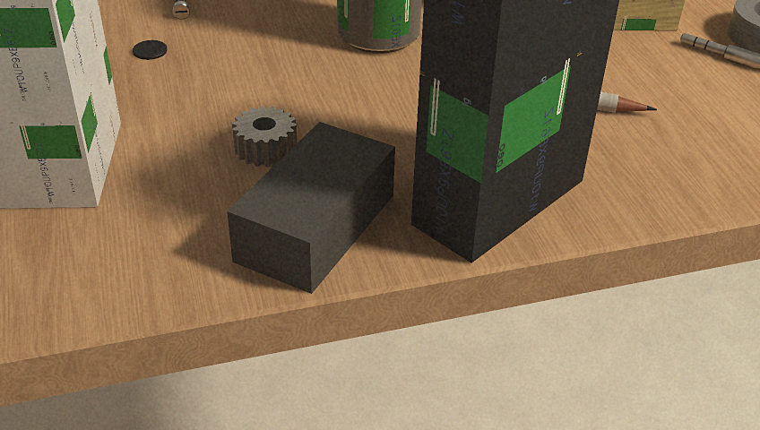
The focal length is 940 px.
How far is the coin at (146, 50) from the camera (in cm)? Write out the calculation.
Actual span ≈ 2.1 cm
Edges: (133, 50), (167, 50)
Apparent span = 167 − 133 = 34 px
Depth = focal length × actual span / apparent span = 940 × 2.1 / 34 = 58.1 cm
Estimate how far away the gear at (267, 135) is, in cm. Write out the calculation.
Actual span ≈ 3.3 cm
Edges: (233, 137), (296, 134)
Apparent span = √((296 − 233)² + (137 − 134)²) = 63 px
Depth = focal length × actual span / apparent span = 940 × 3.3 / 63 = 49.2 cm
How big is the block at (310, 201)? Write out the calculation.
Actual span ≈ 8.7 cm
Edges: (254, 270), (365, 137)
Apparent span = √((365 − 254)² + (270 − 137)²) = 173 px
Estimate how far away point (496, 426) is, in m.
1.43
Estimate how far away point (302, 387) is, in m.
1.48
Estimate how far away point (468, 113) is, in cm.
39.8
